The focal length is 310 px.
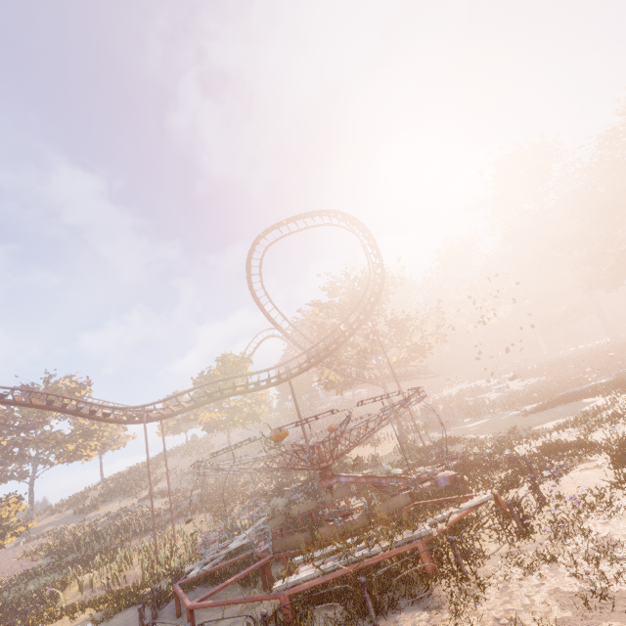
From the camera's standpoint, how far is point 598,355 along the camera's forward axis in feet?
132

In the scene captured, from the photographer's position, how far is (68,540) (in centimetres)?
3044

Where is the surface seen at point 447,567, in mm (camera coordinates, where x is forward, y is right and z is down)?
(6352, 2729, 5171)

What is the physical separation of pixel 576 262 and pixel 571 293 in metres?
31.3

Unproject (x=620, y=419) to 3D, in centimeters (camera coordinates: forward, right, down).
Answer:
(1345, 1321, 456)

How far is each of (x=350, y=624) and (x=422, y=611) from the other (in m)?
1.40

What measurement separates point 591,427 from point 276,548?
14.6 meters

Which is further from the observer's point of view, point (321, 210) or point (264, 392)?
point (264, 392)

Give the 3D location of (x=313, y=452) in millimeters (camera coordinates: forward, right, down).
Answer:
(12461, 19, 5549)

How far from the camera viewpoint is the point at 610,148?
48.1 meters

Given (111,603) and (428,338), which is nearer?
(111,603)

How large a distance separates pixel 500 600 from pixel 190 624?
20.1 ft

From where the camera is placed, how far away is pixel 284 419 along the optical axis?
7275 cm

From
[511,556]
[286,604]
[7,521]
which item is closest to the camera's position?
[286,604]

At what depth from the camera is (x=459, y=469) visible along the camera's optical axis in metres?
15.6

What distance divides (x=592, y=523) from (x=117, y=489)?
205ft

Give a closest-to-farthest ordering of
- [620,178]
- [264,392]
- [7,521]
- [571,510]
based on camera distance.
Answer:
1. [571,510]
2. [7,521]
3. [264,392]
4. [620,178]

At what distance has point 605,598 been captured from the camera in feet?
14.8

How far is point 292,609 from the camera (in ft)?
21.8

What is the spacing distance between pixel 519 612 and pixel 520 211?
75.0 meters

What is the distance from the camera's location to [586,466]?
33.4ft

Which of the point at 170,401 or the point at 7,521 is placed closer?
the point at 7,521

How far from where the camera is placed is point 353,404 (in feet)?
236
